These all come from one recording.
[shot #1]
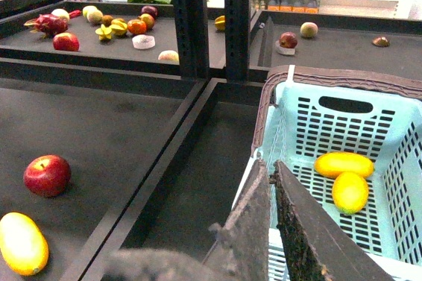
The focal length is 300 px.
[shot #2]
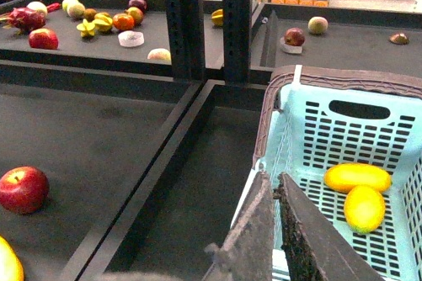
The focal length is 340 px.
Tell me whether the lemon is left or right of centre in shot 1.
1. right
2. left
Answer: 1.
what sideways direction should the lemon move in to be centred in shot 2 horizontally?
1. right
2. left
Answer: 2.
